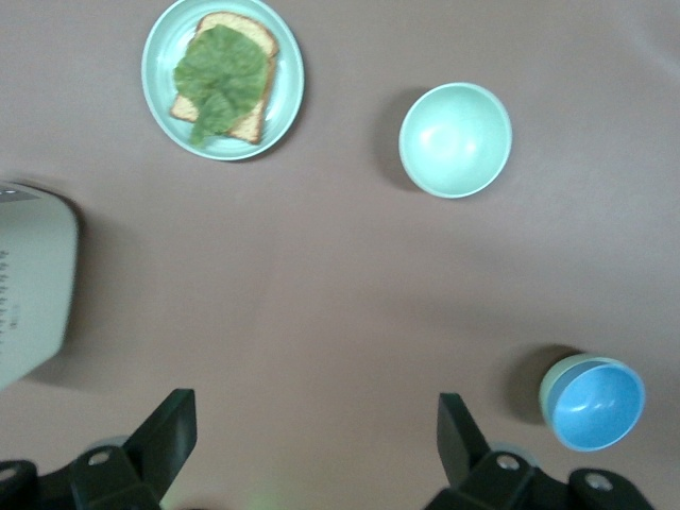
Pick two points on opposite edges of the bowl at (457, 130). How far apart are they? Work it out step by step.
Real size: about 13.5 cm
Edge pixels: (455, 83), (455, 197)
Size in the image = 197 - 83 = 114 px
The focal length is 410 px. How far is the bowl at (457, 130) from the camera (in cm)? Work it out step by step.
Distance from the camera = focal length * real size / size in the image = 410 * 13.5 / 114 = 48.6 cm
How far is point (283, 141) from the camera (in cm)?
54.8
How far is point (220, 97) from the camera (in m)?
0.497
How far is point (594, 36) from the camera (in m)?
0.521
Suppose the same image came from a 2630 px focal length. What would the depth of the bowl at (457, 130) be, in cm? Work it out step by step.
Distance from the camera = focal length * real size / size in the image = 2630 * 13.5 / 114 = 311.4 cm
